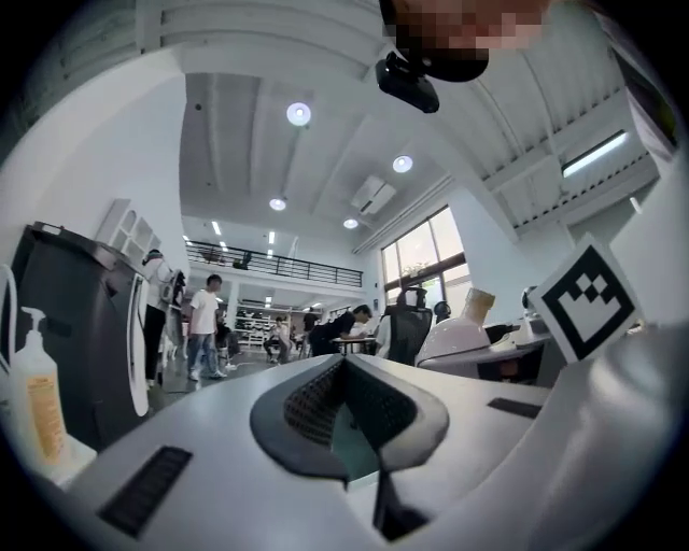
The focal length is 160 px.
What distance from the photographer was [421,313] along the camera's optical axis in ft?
4.230

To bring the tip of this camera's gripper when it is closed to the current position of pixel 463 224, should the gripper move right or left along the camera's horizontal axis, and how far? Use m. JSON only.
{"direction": "right", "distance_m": 3.155}

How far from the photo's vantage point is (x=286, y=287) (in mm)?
5985

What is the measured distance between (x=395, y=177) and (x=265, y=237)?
5.811 m

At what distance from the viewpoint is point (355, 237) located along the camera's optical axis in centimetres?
782.1

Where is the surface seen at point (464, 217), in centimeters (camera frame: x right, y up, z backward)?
(320.4, 153.2, -358.9)

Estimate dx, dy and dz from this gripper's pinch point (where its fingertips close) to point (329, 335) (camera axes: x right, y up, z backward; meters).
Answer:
(-0.173, -0.682, -1.817)

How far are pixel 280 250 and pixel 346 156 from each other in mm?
4967

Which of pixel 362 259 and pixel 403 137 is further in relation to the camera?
pixel 362 259

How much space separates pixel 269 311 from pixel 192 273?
10.491 feet

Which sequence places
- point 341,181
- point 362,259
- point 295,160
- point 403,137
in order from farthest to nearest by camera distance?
1. point 362,259
2. point 341,181
3. point 295,160
4. point 403,137

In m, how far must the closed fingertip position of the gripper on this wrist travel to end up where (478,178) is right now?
2.309

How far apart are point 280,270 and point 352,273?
125.13 inches

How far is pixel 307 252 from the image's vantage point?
6.839m

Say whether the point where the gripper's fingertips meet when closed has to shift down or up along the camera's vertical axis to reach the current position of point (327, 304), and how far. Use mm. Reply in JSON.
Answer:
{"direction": "down", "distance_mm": 1247}

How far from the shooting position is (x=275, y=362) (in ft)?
12.208

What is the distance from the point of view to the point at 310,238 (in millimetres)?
6997

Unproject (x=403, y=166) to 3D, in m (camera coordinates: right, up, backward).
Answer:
(1.646, 3.020, -3.836)

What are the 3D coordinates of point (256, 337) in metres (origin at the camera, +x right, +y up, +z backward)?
(-3.097, -2.215, -5.216)

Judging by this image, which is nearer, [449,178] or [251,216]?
[449,178]

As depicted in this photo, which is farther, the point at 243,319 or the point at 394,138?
the point at 243,319

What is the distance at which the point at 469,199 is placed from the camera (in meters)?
3.429

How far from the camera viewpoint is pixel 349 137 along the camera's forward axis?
3.913 metres

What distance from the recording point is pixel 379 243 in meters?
6.918

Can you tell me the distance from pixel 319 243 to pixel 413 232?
3.984 m

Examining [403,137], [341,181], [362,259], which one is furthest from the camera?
[362,259]

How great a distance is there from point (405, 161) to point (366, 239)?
3.565m
